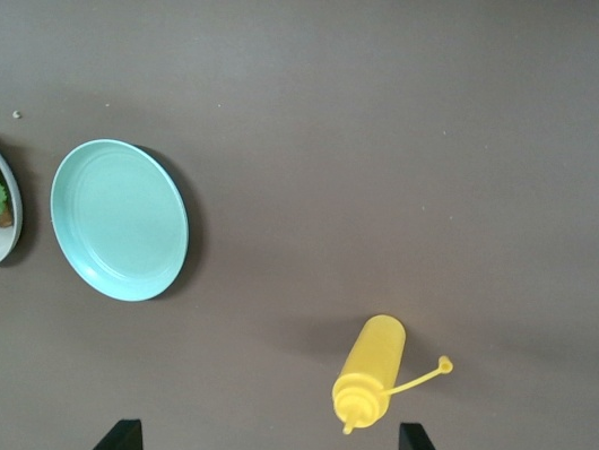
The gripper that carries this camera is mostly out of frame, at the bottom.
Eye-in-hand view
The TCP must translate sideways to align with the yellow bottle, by 6.2 centimetres to the right.
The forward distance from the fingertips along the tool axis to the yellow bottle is 18.2 centimetres.
